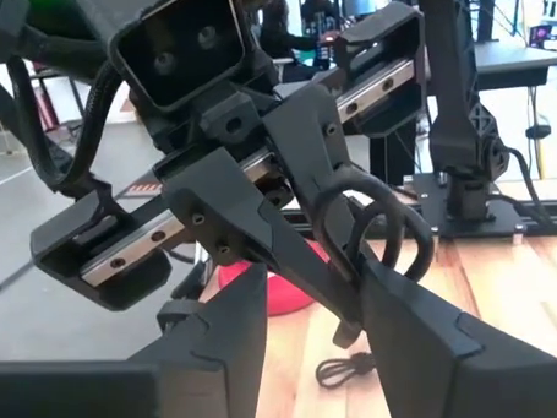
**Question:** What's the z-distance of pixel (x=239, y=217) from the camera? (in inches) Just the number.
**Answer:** 5.5

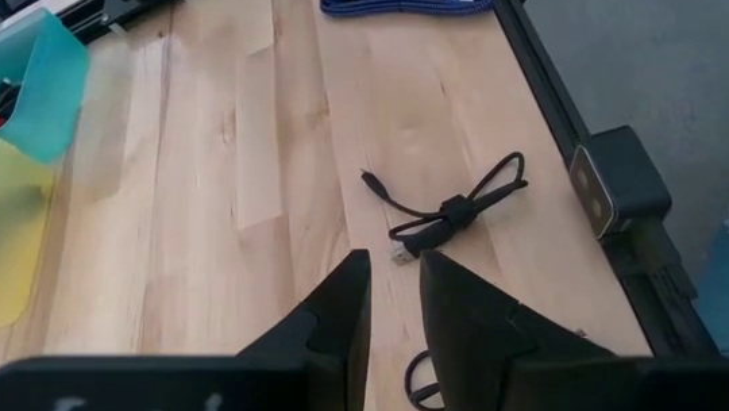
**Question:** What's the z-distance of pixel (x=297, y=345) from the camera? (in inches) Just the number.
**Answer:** 2.4

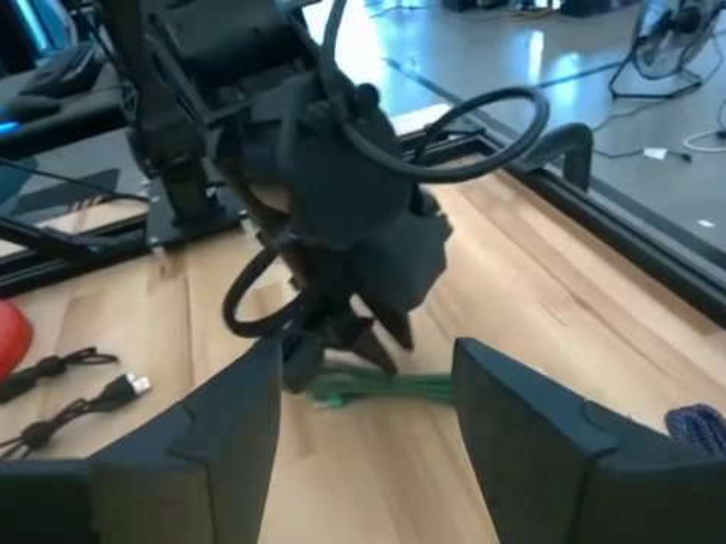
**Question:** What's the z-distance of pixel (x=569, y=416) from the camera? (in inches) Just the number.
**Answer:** 2.9

